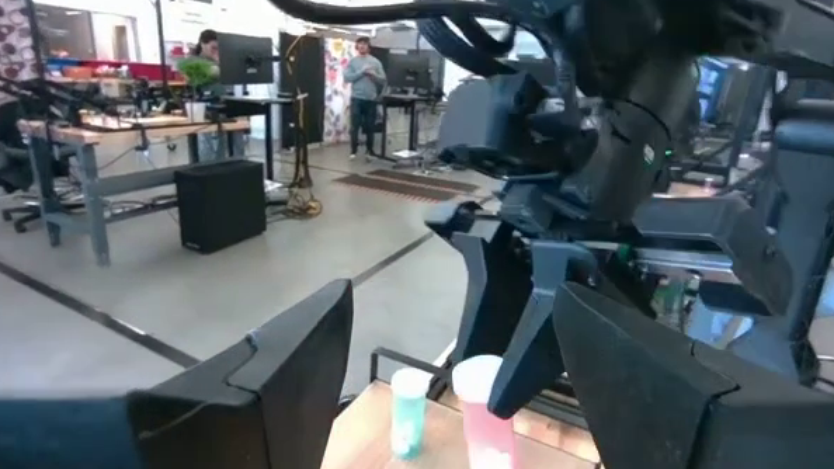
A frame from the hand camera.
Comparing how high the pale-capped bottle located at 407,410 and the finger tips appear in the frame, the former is lower.
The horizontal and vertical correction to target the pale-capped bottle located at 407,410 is 0.020 m to the left and 0.185 m down.
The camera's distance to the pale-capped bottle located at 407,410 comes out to 0.330 m.
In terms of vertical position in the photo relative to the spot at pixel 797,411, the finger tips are further up.
